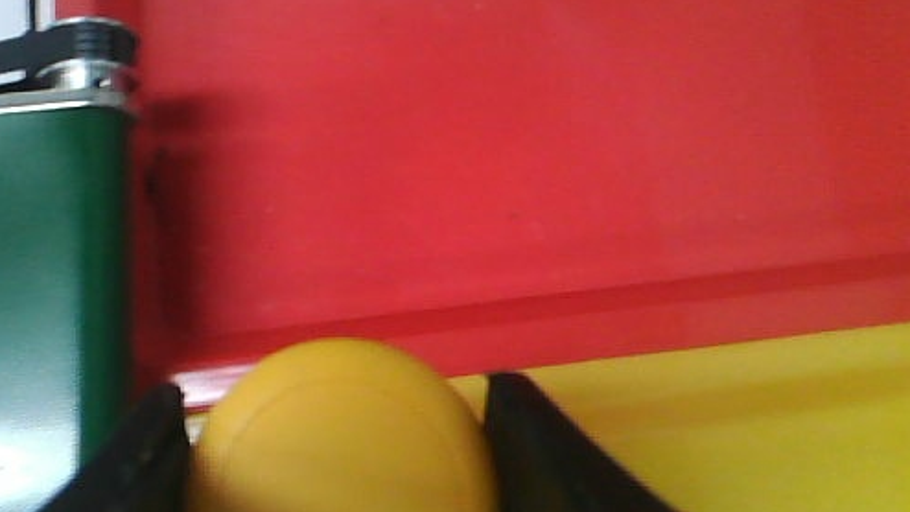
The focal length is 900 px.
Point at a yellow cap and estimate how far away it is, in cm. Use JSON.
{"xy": [341, 481], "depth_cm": 9.5}
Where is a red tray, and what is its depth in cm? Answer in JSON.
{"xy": [533, 72], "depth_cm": 31.9}
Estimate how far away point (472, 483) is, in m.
0.087
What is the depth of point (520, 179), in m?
0.309
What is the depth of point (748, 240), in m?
0.301
